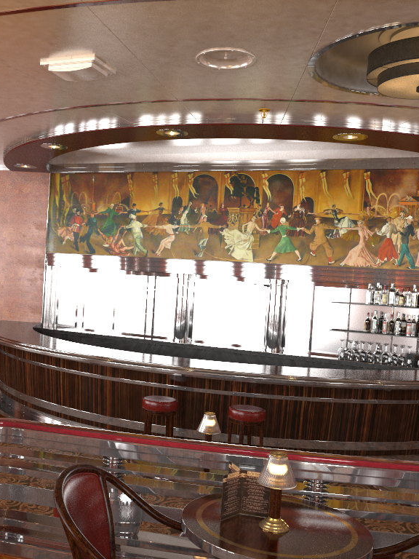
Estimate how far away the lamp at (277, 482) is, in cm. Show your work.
Edge pixels: (277, 451), (277, 534)
Physical size: about 27.8 cm
Size in the image = 534 - 451 = 83 px
Focal length: about 650 px
Depth = focal length * physical size / size in the image = 650 * 27.8 / 83 = 217.7 cm
